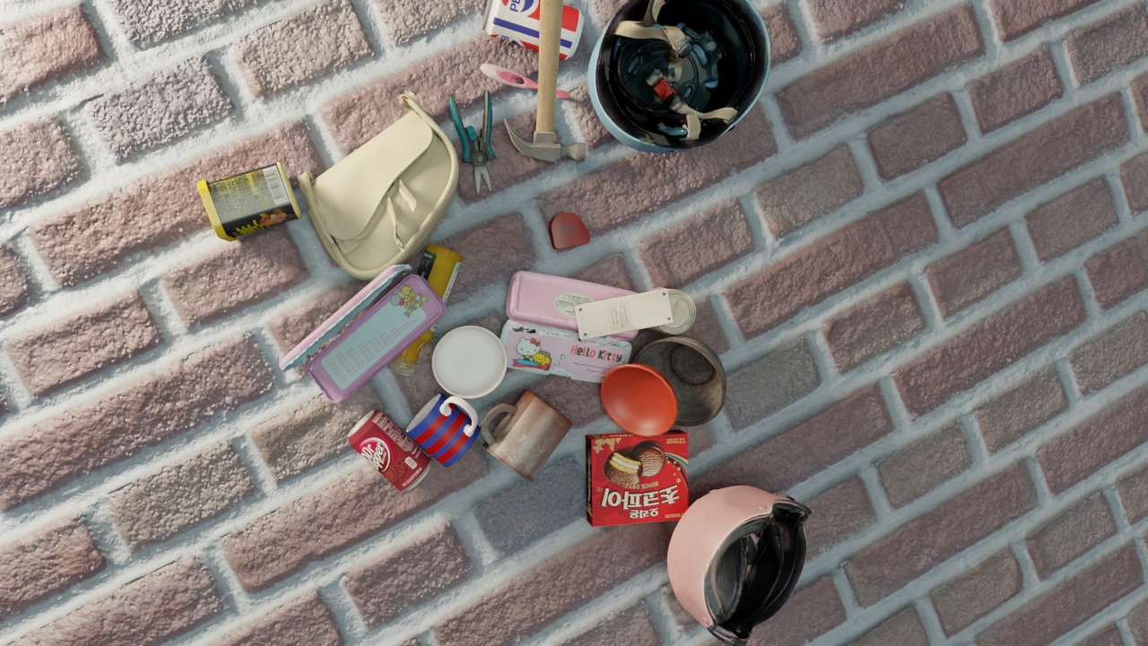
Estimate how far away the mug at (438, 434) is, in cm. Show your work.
Edges: (468, 402), (423, 450)
True span ~ 9.2 cm
Span in the image = sqrt((468 - 423)**2 + (450 - 402)**2) = 66 px
Focal length ~ 820 px
Depth = focal length * true span / span in the image = 820 * 9.2 / 66 = 114.3 cm
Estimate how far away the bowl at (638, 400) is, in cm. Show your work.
Edges: (600, 399), (677, 399)
True span ~ 11.3 cm
Span in the image = 677 - 600 = 77 px
Depth = focal length * true span / span in the image = 820 * 11.3 / 77 = 120.3 cm
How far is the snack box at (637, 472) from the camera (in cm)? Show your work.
Edges: (586, 478), (688, 478)
True span ~ 15.6 cm
Span in the image = 688 - 586 = 102 px
Depth = focal length * true span / span in the image = 820 * 15.6 / 102 = 125.4 cm
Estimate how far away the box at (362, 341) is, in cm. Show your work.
Edges: (313, 379), (427, 281)
True span ~ 20.0 cm
Span in the image = sqrt((427 - 313)**2 + (379 - 281)**2) = 150 px
Depth = focal length * true span / span in the image = 820 * 20.0 / 150 = 109.3 cm
